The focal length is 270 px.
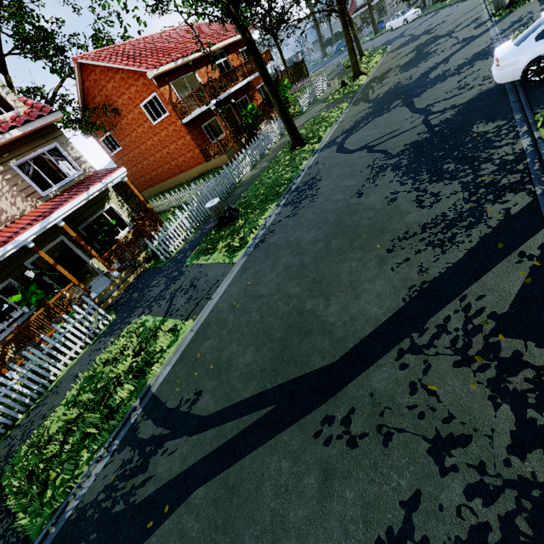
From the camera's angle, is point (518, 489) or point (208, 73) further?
point (208, 73)

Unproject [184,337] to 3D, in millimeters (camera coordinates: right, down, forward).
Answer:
(-2196, 1639, 6855)

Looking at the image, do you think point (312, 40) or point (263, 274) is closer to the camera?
point (263, 274)

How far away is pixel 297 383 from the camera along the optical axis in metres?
4.36

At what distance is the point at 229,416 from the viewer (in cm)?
451

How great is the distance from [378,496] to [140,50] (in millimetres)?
25785

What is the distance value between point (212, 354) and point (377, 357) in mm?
3419

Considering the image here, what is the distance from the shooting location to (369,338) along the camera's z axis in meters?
4.34

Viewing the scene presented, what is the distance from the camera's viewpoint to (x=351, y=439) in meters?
3.43

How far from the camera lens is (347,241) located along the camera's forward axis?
6.49 metres

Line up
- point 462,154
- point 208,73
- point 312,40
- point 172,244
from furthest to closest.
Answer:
point 312,40
point 208,73
point 172,244
point 462,154

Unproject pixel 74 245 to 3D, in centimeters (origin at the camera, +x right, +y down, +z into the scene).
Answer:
(-849, -115, 1169)

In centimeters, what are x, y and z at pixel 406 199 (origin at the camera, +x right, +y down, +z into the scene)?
(328, -177, 662)

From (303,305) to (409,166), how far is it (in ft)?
17.5

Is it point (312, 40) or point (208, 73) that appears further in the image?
point (312, 40)

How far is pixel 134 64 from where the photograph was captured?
16.6 m

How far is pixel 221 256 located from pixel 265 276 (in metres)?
2.70

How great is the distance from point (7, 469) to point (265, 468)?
6330 mm

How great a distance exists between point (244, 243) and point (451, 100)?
896 centimetres

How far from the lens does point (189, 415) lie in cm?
495

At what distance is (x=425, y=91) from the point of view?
11.7m

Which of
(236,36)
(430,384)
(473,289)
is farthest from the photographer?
(236,36)

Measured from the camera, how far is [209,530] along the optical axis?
11.3ft
